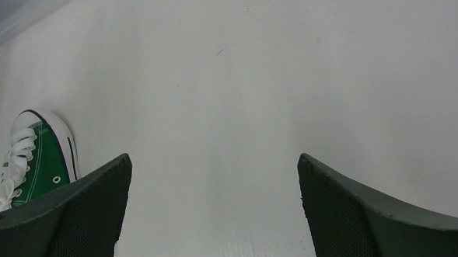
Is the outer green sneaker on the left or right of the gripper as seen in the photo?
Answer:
left
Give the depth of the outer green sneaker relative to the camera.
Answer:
approximately 0.346 metres
